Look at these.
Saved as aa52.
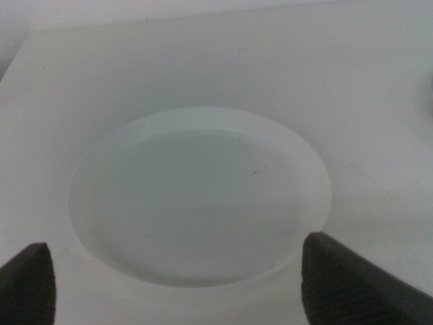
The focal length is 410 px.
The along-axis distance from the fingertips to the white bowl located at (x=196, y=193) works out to 0.178 m.
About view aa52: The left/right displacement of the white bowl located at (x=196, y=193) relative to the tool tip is 0.017 m right.
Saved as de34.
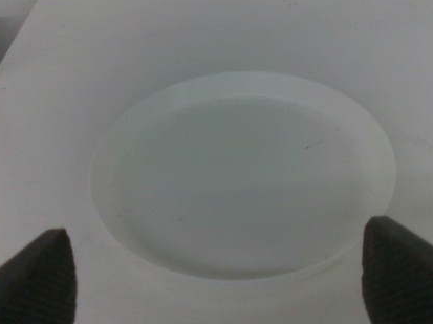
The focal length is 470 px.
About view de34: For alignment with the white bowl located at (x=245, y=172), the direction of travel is right.
